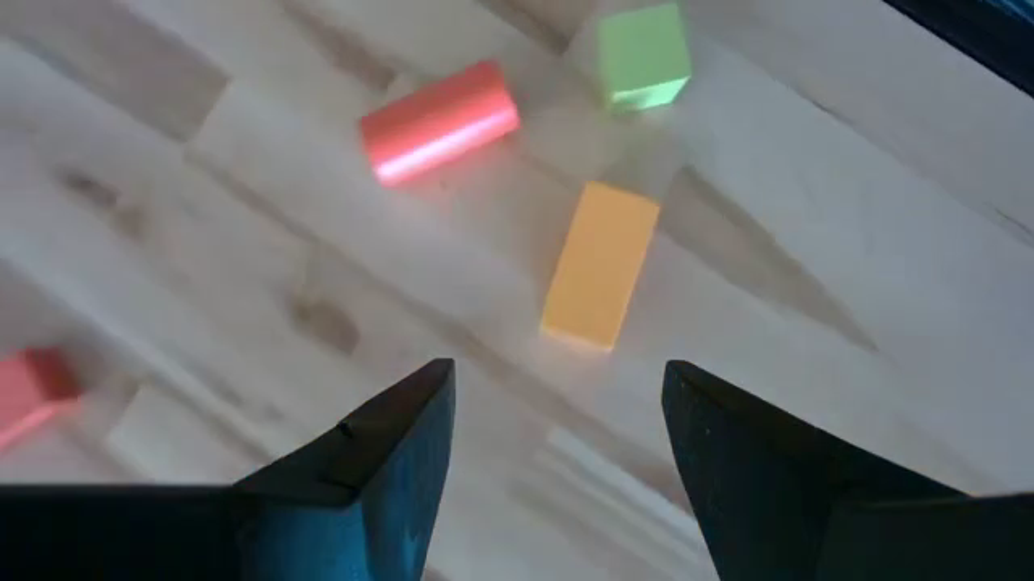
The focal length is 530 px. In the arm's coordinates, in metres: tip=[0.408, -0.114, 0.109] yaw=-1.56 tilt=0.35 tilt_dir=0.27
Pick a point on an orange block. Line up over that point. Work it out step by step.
Orange block: pixel (616, 215)
Where the gripper would land: (570, 343)
Offset right in the picture: about 0.018 m
Offset up in the picture: about 0.049 m
Picture right, in the arm's axes = (cos(yaw), sin(yaw)) = (cos(-1.56), sin(-1.56)) = (0.011, -1.000)
Picture up, in the arm's axes = (-sin(yaw), cos(yaw)) = (1.000, 0.011)
Move = offset right * picture right + offset up * picture up = 0.018 * (0.011, -1.000) + 0.049 * (1.000, 0.011) = (0.049, -0.017) m
Target = tip + move = (0.408, -0.114) + (0.049, -0.017) = (0.457, -0.131) m
Distance to move = sqrt(0.049^2 + (-0.017)^2) = 0.052 m
Lined up before the move (within 0.02 m)? 0.052 >= 0.02, so no
